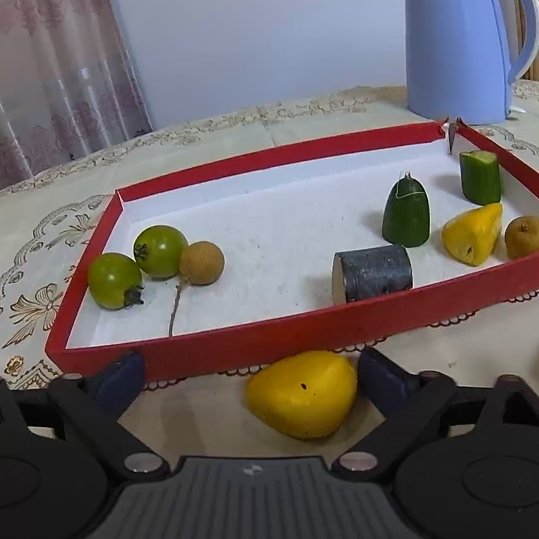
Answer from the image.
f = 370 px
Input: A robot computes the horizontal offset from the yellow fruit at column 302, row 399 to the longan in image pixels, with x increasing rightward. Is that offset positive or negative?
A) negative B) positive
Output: A
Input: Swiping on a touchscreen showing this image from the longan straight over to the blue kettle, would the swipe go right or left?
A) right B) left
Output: A
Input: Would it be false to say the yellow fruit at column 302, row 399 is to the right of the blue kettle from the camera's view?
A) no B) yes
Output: B
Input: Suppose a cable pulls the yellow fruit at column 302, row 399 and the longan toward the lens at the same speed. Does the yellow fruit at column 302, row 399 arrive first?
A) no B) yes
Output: B
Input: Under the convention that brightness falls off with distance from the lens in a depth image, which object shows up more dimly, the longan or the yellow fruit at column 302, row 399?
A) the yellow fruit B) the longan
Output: B
